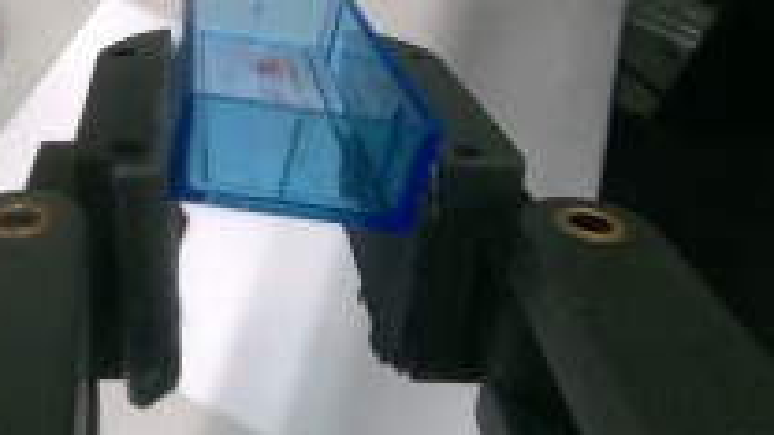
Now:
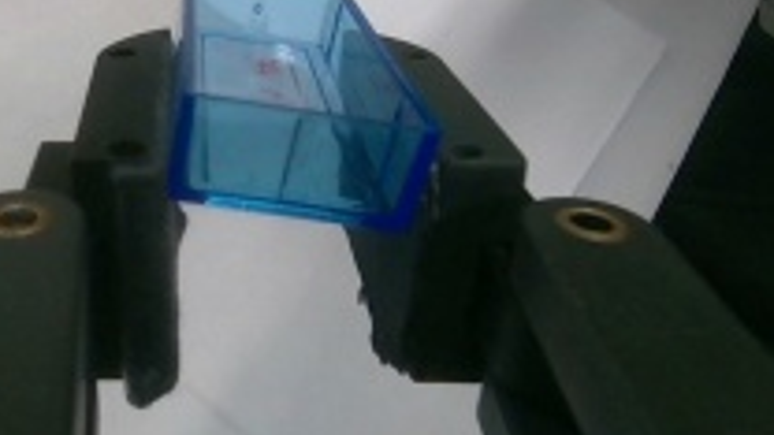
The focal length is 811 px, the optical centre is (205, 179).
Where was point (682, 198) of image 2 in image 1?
hidden
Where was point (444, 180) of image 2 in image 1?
on the gripper
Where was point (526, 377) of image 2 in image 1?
on the gripper
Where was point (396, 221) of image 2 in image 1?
on the gripper
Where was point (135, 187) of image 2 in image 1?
on the gripper
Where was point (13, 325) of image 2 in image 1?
on the gripper
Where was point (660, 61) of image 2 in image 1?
hidden
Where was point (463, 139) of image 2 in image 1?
on the gripper
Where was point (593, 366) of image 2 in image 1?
on the gripper
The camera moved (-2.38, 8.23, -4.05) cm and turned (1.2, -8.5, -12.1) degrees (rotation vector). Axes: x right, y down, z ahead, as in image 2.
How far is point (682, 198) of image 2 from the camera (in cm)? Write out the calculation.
In image 1: hidden, so can't triangulate
Depth ≈ 25.1 cm
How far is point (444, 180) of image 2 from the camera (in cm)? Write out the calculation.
In image 1: it moves with the camera, so can't triangulate
Depth ≈ 8.4 cm
